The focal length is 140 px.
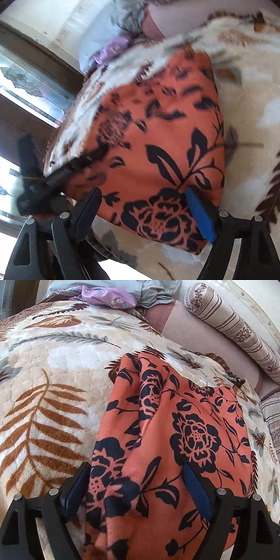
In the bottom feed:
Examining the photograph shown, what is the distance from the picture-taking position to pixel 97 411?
15.1 centimetres

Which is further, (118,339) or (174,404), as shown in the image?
(118,339)

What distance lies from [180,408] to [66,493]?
13.2 centimetres

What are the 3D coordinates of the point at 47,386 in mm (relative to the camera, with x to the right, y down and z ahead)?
(-109, -41, 133)

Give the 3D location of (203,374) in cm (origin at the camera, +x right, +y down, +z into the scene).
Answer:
(20.5, -14.9, 38.9)

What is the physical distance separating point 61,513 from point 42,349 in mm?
249

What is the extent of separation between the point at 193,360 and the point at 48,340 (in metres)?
0.439

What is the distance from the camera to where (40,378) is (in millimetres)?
137

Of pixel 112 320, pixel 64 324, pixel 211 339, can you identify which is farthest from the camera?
pixel 211 339

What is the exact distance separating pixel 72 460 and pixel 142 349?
0.288 metres

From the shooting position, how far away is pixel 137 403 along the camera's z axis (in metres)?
0.136

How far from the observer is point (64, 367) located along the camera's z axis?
16.8 centimetres

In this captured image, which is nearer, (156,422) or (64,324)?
(156,422)

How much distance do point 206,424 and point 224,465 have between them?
5.2 cm

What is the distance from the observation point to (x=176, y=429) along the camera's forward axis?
0.402ft

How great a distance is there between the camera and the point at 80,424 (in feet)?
0.428

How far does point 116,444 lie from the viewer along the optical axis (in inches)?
4.03

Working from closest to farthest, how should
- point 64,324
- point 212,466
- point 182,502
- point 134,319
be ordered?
point 182,502, point 212,466, point 64,324, point 134,319

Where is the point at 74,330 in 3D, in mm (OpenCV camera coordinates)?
(-155, -217, 248)

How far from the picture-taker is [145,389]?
0.127 metres

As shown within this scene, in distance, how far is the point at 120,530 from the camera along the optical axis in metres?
0.053

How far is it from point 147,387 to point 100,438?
0.064 m

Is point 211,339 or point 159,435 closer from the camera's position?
point 159,435
